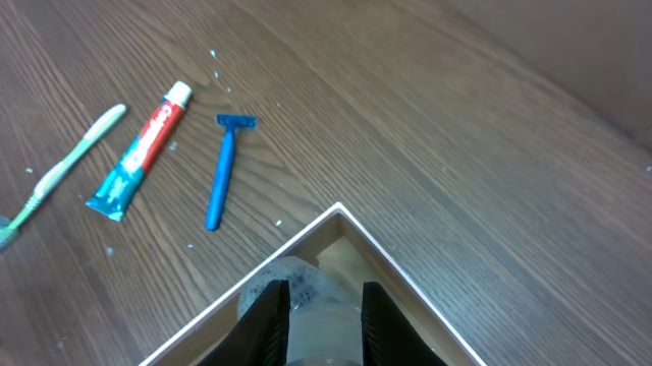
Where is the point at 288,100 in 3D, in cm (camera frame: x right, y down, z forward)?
(-3.5, -8.4, 33.9)

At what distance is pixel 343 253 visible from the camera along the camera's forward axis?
0.928ft

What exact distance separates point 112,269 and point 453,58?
1.274 ft

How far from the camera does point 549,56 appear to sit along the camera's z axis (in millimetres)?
305

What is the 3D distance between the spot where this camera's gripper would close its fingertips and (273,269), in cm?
5.0

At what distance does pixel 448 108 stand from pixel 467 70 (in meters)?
0.049

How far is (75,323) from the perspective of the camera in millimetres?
284

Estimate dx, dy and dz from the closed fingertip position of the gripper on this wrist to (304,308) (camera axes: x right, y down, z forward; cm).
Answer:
(-0.6, 0.9, 1.9)

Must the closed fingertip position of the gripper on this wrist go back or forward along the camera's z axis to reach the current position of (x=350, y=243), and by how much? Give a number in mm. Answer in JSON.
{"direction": "forward", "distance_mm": 190}

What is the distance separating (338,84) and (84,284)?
11.98 inches

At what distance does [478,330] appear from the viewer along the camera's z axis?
0.846 feet

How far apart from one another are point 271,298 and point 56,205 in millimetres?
346

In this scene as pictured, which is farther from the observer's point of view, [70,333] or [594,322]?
[70,333]

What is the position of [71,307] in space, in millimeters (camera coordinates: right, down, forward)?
(-222, 111, 289)

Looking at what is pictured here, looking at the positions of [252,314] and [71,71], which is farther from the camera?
[71,71]

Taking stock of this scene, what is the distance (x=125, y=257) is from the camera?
299mm

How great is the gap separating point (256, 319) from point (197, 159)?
0.926 feet

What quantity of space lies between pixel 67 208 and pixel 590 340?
1.534 ft

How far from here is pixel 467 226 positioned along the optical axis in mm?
285

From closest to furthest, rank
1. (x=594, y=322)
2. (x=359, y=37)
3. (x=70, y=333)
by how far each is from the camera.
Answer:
(x=594, y=322) < (x=70, y=333) < (x=359, y=37)

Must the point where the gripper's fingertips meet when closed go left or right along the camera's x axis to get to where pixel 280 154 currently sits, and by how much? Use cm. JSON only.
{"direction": "left", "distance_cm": 4.1}

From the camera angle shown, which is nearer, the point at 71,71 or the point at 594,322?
the point at 594,322

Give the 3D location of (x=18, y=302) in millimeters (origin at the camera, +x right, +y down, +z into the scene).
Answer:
(-273, 108, 294)

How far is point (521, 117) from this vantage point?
0.313 meters

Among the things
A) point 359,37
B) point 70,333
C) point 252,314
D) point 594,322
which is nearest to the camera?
point 252,314

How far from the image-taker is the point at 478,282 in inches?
10.60

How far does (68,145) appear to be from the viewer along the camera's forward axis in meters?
0.342
